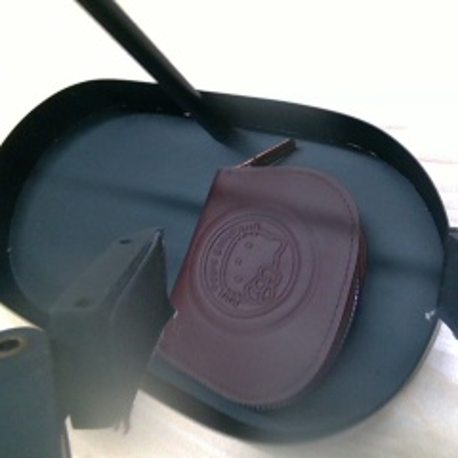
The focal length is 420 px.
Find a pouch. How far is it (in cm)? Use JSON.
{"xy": [273, 277], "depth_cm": 18.2}
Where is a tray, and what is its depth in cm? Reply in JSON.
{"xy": [83, 191], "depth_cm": 28.0}
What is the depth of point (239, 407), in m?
0.19
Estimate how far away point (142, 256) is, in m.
0.09
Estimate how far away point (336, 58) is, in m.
0.24
